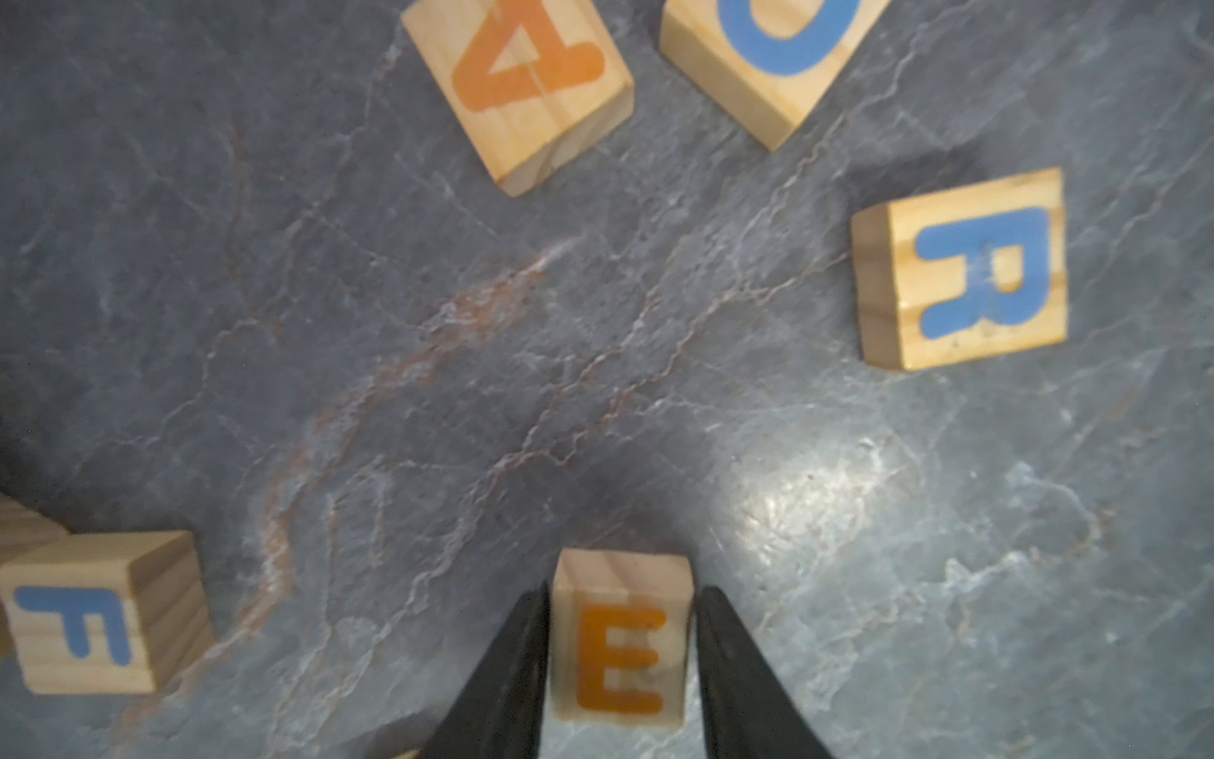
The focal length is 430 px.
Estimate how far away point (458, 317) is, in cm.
9.4
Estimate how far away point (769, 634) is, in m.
0.10
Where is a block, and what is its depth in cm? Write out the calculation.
Position in the image: (958, 257)
Edge pixels: (949, 190), (980, 357)
Apparent size = √((980 - 949)² + (357 - 190)²) = 170 px
Physical size ≈ 2.9 cm
Depth = focal length × physical size / apparent size = 430 × 2.9 / 170 = 7.3 cm
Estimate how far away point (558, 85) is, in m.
0.07
